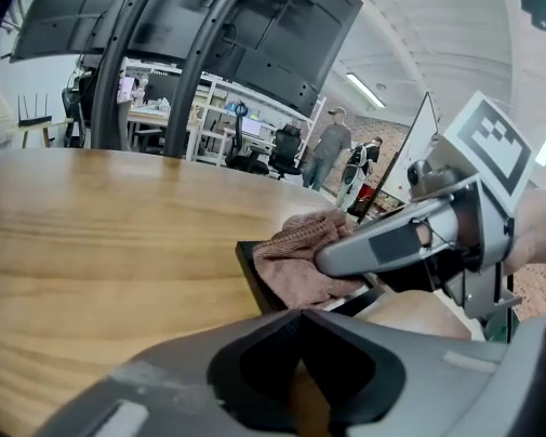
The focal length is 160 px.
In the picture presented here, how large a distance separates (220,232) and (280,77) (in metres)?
0.564

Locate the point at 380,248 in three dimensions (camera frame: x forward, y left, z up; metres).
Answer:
(0.091, -0.069, -0.019)

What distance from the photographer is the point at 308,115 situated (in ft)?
1.984

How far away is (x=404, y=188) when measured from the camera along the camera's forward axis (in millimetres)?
1033

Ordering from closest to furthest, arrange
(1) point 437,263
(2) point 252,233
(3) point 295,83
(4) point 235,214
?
(1) point 437,263 < (2) point 252,233 < (4) point 235,214 < (3) point 295,83

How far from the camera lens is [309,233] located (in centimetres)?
12.5

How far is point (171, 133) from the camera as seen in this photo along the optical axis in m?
0.362

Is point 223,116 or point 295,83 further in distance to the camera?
point 223,116

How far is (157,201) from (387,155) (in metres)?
4.087

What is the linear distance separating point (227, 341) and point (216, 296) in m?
0.061

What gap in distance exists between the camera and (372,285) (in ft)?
0.548

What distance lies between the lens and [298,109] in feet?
1.844

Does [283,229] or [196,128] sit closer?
[283,229]

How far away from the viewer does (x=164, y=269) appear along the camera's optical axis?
12.2cm

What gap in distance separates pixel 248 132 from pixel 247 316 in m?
2.795

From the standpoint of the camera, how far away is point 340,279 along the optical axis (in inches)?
4.59

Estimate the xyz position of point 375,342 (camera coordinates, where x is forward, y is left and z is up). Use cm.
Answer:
(4.9, -4.1, -5.1)

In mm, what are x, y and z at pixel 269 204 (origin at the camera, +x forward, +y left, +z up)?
(313, 6, 26)

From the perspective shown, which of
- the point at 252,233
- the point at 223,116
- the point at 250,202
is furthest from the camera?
the point at 223,116

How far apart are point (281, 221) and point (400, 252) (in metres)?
0.197

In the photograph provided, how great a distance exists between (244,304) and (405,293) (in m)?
0.235

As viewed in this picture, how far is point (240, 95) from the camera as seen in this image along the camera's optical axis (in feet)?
10.157

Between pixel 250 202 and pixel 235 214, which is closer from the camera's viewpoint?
pixel 235 214
